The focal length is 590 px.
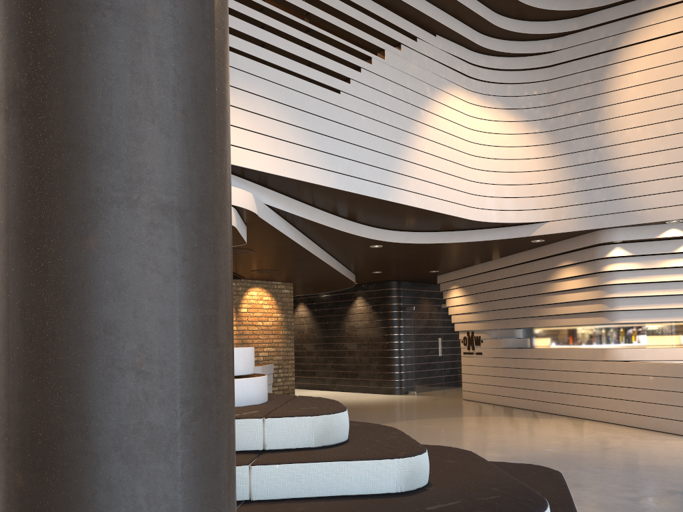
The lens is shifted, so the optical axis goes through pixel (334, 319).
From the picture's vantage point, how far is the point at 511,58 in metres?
8.25

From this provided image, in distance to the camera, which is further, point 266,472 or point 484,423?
point 484,423

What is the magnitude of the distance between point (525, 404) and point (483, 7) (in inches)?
251

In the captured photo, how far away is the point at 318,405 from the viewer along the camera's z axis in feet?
11.1

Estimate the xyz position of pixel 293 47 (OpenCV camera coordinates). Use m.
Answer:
(-0.41, -2.71, 5.84)

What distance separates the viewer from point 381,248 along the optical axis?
9.09m

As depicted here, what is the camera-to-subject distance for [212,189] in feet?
3.09

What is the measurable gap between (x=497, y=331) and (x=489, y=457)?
17.6 feet

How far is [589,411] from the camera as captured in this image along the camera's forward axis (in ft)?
29.3

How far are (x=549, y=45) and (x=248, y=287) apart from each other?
6.55m

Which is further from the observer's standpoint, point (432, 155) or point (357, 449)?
point (432, 155)

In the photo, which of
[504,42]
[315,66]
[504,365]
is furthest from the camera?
[504,365]

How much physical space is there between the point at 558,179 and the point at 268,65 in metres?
4.47

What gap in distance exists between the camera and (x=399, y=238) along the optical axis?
338 inches

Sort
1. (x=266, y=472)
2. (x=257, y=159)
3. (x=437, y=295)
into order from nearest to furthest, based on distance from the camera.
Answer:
(x=266, y=472) → (x=257, y=159) → (x=437, y=295)

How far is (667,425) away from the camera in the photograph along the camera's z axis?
755 cm

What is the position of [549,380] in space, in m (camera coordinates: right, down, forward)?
(3.58, 1.01, 9.78)

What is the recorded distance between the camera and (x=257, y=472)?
267 centimetres

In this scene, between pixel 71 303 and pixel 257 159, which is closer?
pixel 71 303

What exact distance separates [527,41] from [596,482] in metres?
6.11

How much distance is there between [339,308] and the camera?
1513 cm

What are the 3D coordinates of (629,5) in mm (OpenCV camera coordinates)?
(3802, -4053, 7589)

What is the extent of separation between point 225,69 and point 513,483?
2541 millimetres
